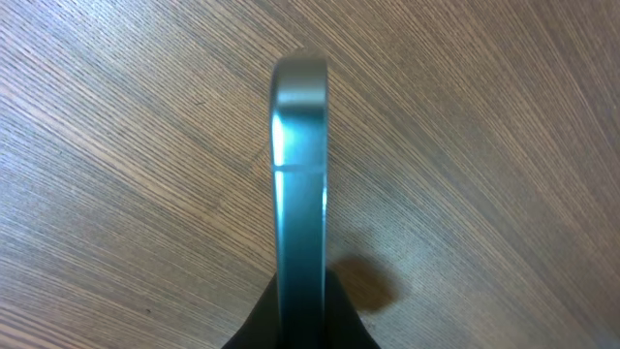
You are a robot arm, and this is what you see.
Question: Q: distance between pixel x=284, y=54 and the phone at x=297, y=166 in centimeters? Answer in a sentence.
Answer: The 3D distance between pixel x=284, y=54 and the phone at x=297, y=166 comes to 17.2 cm.

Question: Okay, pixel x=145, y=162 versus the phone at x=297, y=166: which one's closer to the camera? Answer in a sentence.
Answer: For pixel x=145, y=162 versus the phone at x=297, y=166, closer to the camera is the phone at x=297, y=166.

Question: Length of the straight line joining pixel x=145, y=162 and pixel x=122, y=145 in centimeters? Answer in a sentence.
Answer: Taking depth into account, pixel x=145, y=162 and pixel x=122, y=145 are 1.7 cm apart.

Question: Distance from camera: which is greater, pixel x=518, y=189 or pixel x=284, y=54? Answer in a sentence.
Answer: In this photo, of pixel x=518, y=189 and pixel x=284, y=54, the more distant one is pixel x=518, y=189.

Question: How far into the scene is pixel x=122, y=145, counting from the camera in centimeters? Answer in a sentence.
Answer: The camera is separated from pixel x=122, y=145 by 20.2 cm.

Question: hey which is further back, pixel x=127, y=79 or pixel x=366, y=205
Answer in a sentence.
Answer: Comparing pixel x=127, y=79 with pixel x=366, y=205, the object at greater depth is pixel x=366, y=205.

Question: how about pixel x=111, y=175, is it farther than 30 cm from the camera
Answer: No

